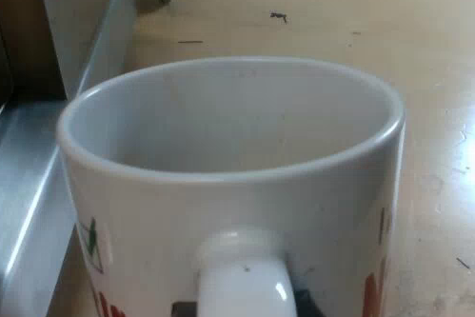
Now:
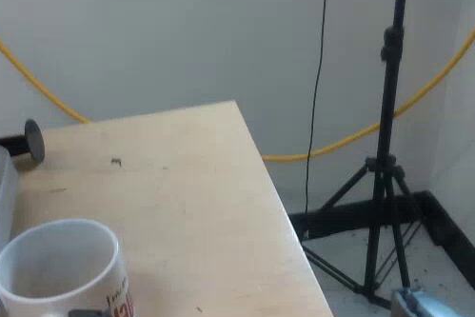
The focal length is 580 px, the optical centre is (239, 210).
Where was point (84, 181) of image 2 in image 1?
[230, 35]
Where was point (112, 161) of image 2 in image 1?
[273, 15]
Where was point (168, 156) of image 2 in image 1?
[361, 19]
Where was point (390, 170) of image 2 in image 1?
out of view
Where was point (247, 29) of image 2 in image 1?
out of view
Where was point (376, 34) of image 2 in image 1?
out of view
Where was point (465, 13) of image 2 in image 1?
out of view
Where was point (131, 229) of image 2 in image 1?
hidden
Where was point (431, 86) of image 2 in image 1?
out of view
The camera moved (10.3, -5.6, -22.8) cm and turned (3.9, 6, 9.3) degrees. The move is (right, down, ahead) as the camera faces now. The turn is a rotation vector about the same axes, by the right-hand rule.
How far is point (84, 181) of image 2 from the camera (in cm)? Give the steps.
In image 1: (230, 35)
Lens distortion: small
Corrected for the turn = (230, 35) rotated by (-3.9, -6, -9.3) degrees = (145, 84)
Shift in y = 84 - 181 = -97 px
Pixels from centre = 84 - 210 = -126 px
Depth = (focal length * move down - pixels from centre * move ahead) / shift = (580 * (-5.6) - (-126) * (-22.8)) / (-97) = (-3248 - 2872.8) / (-97) = -6120.8 / (-97) = 63.1 cm
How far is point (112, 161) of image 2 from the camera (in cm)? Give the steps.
In image 1: (273, 15)
Lens distortion: small
Corrected for the turn = (273, 15) rotated by (-3.9, -6, -9.3) degrees = (184, 60)
Shift in y = 60 - 161 = -101 px
Pixels from centre = 60 - 210 = -150 px
Depth = (focal length * move down - pixels from centre * move ahead) / shift = (580 * (-5.6) - (-150) * (-22.8)) / (-101) = (-3248 - 3420) / (-101) = -6668 / (-101) = 66.0 cm
